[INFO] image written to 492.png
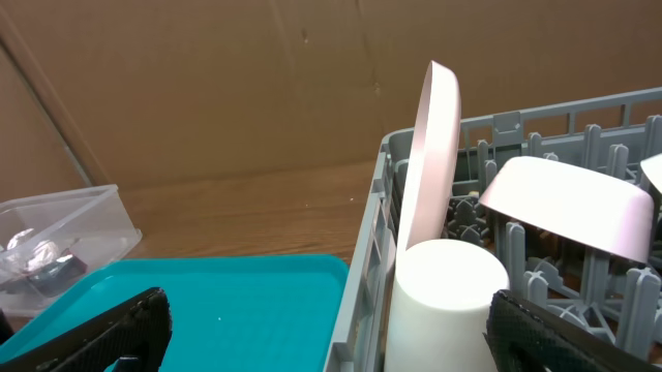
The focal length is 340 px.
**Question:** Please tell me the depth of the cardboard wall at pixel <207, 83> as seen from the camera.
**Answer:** ~67.7 centimeters

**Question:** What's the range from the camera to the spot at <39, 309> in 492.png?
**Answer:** ~45.3 centimeters

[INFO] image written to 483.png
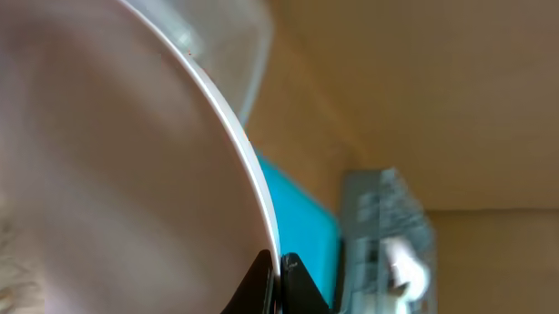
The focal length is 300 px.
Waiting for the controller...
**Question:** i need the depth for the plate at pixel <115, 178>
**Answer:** ~11.3 centimeters

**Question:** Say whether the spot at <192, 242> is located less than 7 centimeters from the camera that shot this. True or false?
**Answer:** False

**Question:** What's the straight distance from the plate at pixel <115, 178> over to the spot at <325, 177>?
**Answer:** ~54.9 centimeters

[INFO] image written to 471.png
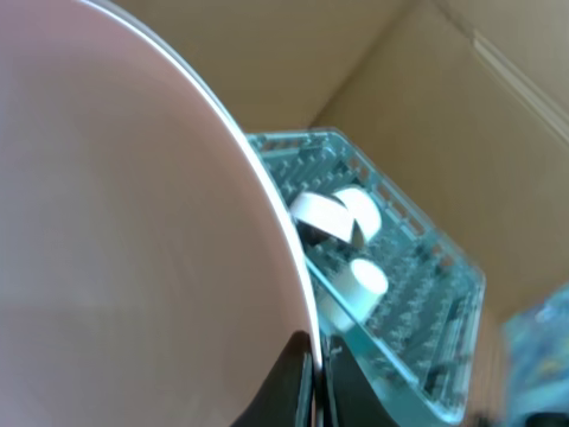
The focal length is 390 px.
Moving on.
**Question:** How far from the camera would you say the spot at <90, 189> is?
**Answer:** ~11.9 centimeters

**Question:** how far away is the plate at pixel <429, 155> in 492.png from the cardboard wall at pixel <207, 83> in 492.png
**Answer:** ~58.9 centimeters

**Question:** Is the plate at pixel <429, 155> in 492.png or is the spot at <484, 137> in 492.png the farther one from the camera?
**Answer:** The spot at <484, 137> in 492.png

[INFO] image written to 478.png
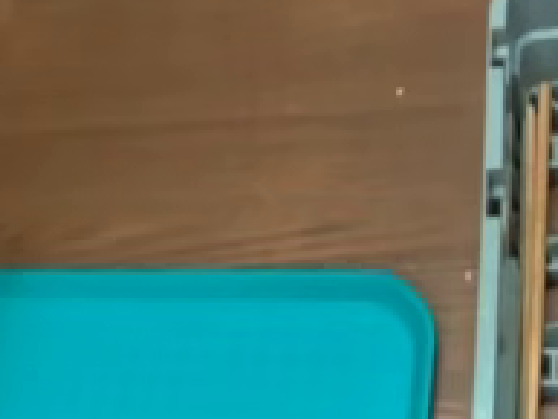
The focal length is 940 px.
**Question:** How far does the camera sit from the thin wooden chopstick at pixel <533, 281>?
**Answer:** ~53.7 centimeters

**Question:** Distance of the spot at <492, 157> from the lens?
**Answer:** ~49.9 centimeters

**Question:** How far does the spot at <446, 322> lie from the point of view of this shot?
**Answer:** ~56.7 centimeters

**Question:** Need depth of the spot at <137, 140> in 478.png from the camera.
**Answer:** ~72.1 centimeters

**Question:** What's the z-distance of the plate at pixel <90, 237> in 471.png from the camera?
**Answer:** ~12.0 centimeters

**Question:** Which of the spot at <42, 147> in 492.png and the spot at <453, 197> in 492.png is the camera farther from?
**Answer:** The spot at <42, 147> in 492.png

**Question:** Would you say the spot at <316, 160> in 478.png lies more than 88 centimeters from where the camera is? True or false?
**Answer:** False

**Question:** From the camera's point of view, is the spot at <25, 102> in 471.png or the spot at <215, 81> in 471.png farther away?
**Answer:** The spot at <215, 81> in 471.png

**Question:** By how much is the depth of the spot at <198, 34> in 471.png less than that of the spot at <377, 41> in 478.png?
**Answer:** 9.4 centimeters

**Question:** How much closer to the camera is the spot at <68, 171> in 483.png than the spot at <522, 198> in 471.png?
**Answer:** 74.5 centimeters

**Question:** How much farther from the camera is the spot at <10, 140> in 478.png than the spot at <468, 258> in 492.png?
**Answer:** 58.3 centimeters

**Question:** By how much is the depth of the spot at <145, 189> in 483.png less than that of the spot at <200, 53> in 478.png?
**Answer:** 64.1 centimeters

